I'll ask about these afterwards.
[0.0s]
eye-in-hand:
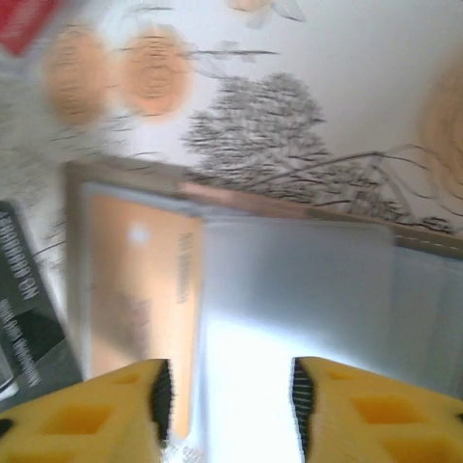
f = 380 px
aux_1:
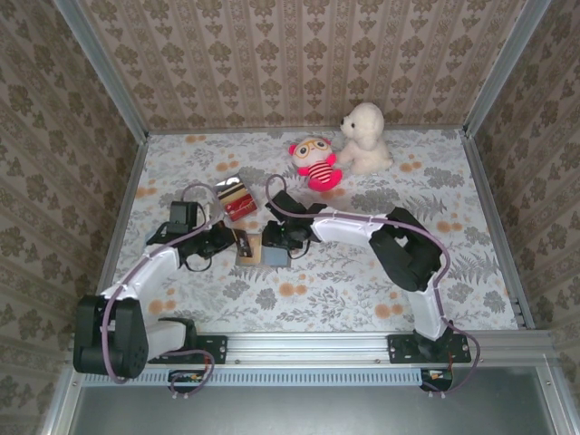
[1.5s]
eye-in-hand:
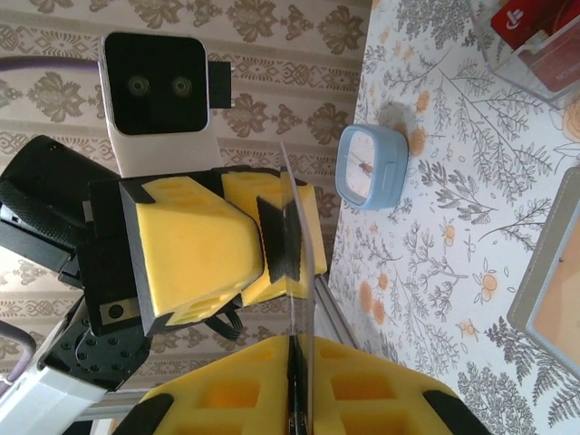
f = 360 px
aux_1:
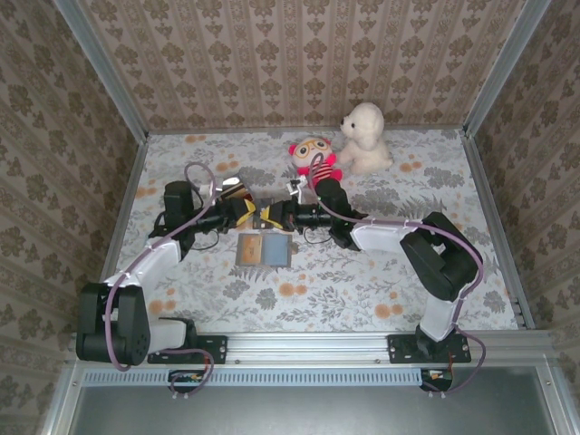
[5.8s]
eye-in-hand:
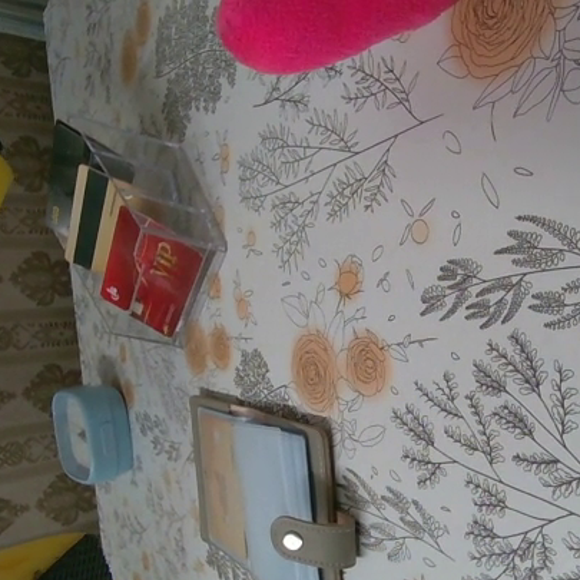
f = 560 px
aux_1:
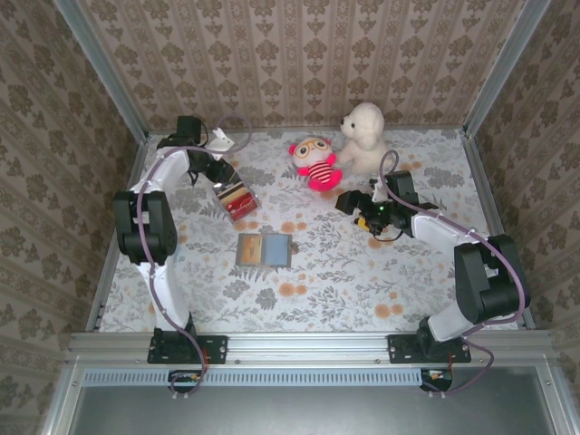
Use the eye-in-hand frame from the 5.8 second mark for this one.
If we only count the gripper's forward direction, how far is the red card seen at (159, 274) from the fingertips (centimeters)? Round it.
27 centimetres ahead.
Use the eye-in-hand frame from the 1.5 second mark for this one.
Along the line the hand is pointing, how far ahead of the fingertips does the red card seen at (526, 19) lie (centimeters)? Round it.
14 centimetres from the fingertips.
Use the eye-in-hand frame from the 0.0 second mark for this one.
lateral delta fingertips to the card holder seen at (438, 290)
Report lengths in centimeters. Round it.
For the card holder seen at (438, 290): 5 centimetres to the right.
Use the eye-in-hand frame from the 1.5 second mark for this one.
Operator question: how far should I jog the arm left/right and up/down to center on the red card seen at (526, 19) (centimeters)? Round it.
It needs 12 centimetres to the right and 9 centimetres up.
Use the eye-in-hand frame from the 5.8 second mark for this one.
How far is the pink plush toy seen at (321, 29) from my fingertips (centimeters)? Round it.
I estimate 15 centimetres.
